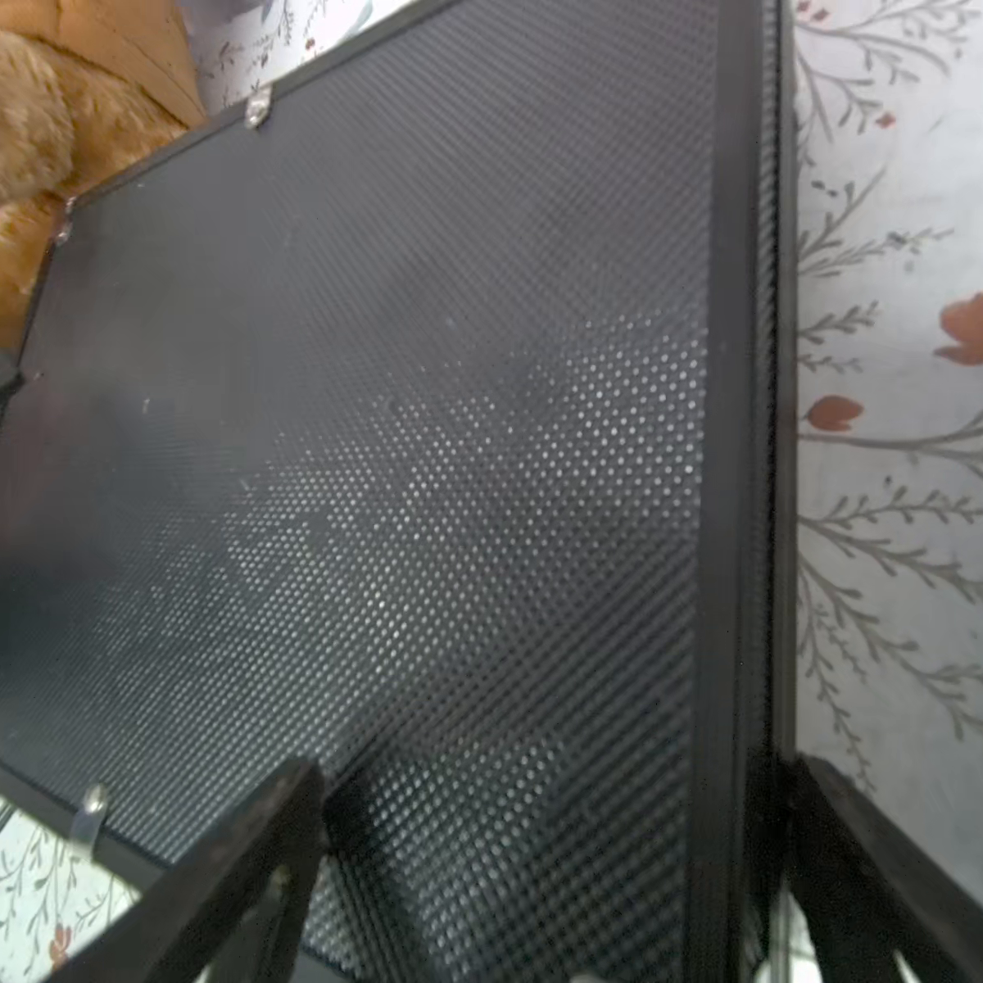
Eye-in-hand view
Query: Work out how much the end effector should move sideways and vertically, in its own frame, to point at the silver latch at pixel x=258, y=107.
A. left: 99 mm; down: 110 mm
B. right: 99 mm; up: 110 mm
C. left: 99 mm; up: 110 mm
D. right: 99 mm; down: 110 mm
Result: C. left: 99 mm; up: 110 mm
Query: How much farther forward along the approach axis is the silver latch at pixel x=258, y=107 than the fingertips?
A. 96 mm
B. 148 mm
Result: B. 148 mm
